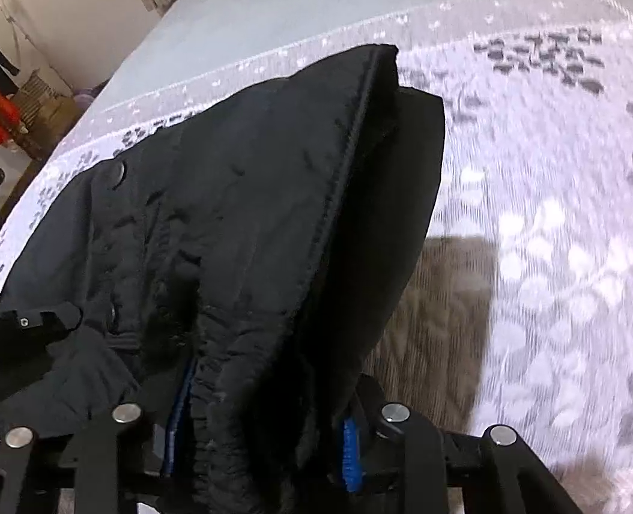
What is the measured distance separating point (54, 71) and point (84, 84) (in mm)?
293

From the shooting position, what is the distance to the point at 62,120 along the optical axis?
1.946 metres

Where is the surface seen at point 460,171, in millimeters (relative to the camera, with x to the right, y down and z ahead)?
(121, -69, 284)

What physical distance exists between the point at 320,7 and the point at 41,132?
2.132 meters

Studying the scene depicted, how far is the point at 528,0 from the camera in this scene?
1.308 ft

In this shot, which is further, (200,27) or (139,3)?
(139,3)

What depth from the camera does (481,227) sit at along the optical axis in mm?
249

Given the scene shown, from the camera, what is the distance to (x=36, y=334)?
18.9 centimetres

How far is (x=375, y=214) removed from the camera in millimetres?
108

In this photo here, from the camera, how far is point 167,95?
2.136ft

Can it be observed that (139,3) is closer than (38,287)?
No

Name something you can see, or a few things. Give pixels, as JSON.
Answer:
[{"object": "pants", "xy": [235, 230]}]

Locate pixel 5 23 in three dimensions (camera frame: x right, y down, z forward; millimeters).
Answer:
(-2032, -1616, 1428)

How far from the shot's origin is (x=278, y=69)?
0.541m

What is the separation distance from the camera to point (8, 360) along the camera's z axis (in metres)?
0.179

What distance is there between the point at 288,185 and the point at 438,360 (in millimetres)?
162

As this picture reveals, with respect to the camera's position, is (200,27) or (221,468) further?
(200,27)

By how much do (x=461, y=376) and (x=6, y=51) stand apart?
2893 millimetres
